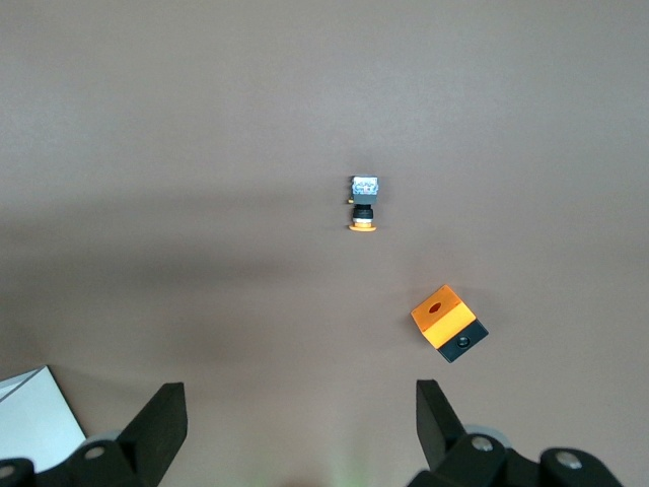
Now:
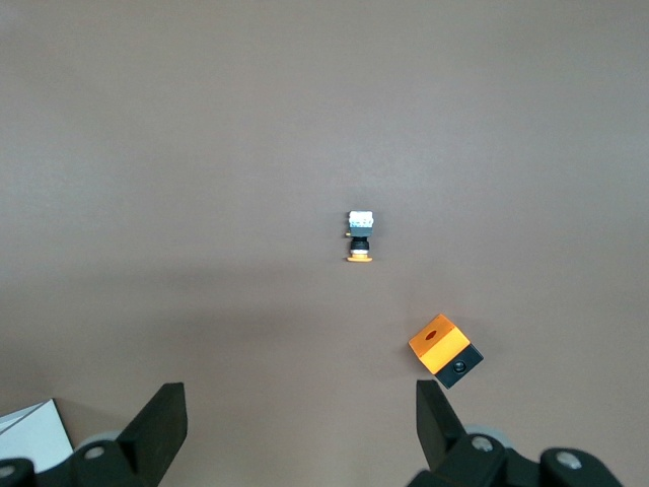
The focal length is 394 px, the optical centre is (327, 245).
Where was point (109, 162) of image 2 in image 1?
[85, 118]
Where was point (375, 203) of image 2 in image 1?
[381, 166]
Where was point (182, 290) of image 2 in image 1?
[173, 258]
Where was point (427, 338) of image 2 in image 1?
[431, 311]
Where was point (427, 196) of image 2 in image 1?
[438, 159]
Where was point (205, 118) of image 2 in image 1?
[191, 67]
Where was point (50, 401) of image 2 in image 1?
[45, 368]
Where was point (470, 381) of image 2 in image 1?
[473, 356]
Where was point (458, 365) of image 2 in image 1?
[462, 340]
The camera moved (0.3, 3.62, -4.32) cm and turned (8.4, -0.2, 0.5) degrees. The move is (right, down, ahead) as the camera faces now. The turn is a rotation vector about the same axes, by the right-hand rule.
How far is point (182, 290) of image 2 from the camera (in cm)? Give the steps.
In image 1: (173, 258)
Lens distortion: small
With the camera's turn undone = (173, 258) rotated by (-8.4, 0.2, -0.5) degrees = (173, 318)
Shift in y = 318 - 290 = 28 px
Pixels from centre = 318 - 245 = 73 px
Depth = (focal length · move down - pixels from centre · move ahead) / shift = (394 · 3.62 - 73 · (-4.32)) / 28 = (1426.28 - (-315.36)) / 28 = 1741.64 / 28 = 62.2 cm
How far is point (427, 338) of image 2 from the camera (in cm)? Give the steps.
In image 1: (431, 311)
Lens distortion: small
With the camera's turn undone = (431, 311) rotated by (-8.4, 0.2, -0.5) degrees = (437, 371)
Shift in y = 371 - 338 = 33 px
Pixels from centre = 371 - 245 = 126 px
Depth = (focal length · move down - pixels from centre · move ahead) / shift = (394 · 3.62 - 126 · (-4.32)) / 33 = (1426.28 - (-544.32)) / 33 = 1970.6 / 33 = 59.7 cm
